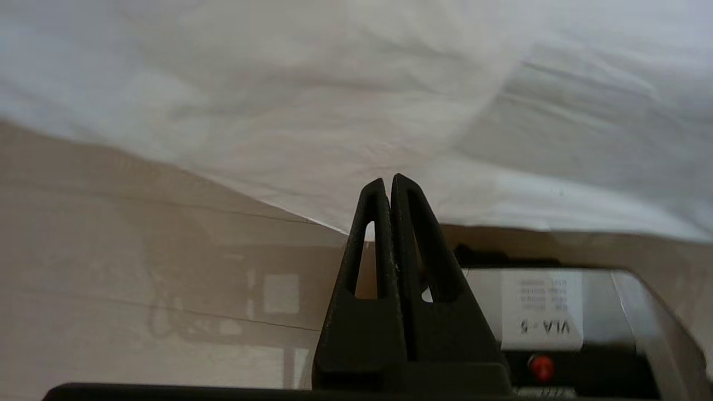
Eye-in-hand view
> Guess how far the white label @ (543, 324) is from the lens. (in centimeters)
45.3
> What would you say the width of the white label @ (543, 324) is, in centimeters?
10.2
